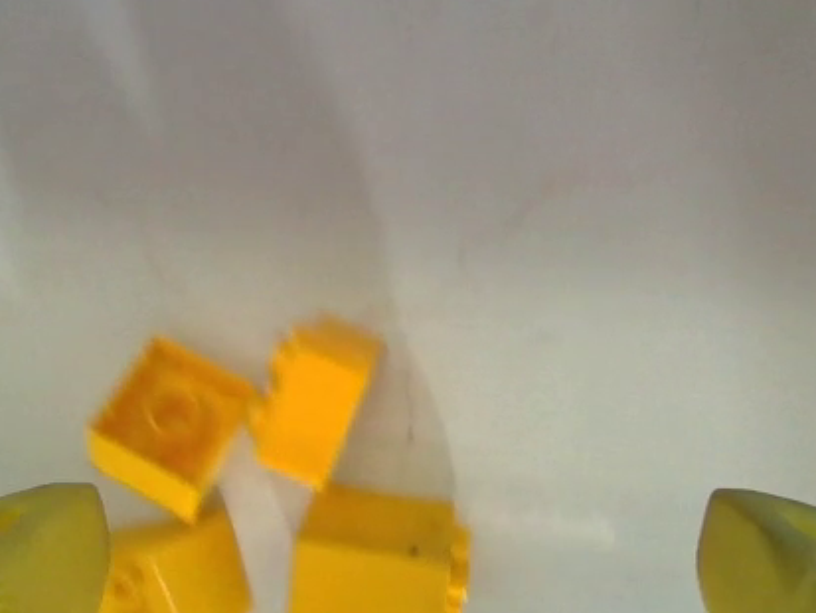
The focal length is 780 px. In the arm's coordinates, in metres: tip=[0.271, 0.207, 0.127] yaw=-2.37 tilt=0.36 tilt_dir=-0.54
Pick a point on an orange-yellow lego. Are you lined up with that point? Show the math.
Orange-yellow lego: at (159, 439)
Spot straight below the gripper: (444, 324)
Gap right in the picture: about -0.070 m
Gap up in the picture: about -0.026 m
Picture right, in the arm's axes = (cos(yaw), sin(yaw)) = (cos(-2.37), sin(-2.37)) = (-0.717, -0.697)
Picture up, in the arm's axes = (-sin(yaw), cos(yaw)) = (0.697, -0.717)
Move = gap right * picture right + gap up * picture up = -0.070 * (-0.717, -0.697) + (-0.026) * (0.697, -0.717) = (0.032, 0.067) m
Target = tip + move = (0.271, 0.207) + (0.032, 0.067) = (0.303, 0.274) m
Distance to move = sqrt(0.032^2 + 0.067^2) = 0.074 m
Lined up (within 0.02 m)? 0.074 >= 0.02, so no
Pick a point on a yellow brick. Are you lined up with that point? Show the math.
Yellow brick: at (380, 588)
Spot straight below the gripper: (444, 324)
Gap right in the picture: about -0.013 m
Gap up in the picture: about -0.058 m
Picture right, in the arm's axes = (cos(yaw), sin(yaw)) = (cos(-2.37), sin(-2.37)) = (-0.717, -0.697)
Picture up, in the arm's axes = (-sin(yaw), cos(yaw)) = (0.697, -0.717)
Move = gap right * picture right + gap up * picture up = -0.013 * (-0.717, -0.697) + (-0.058) * (0.697, -0.717) = (-0.031, 0.051) m
Target = tip + move = (0.271, 0.207) + (-0.031, 0.051) = (0.240, 0.258) m
Distance to move = sqrt((-0.031)^2 + 0.051^2) = 0.060 m
Lined up (within 0.02 m)? 0.060 >= 0.02, so no
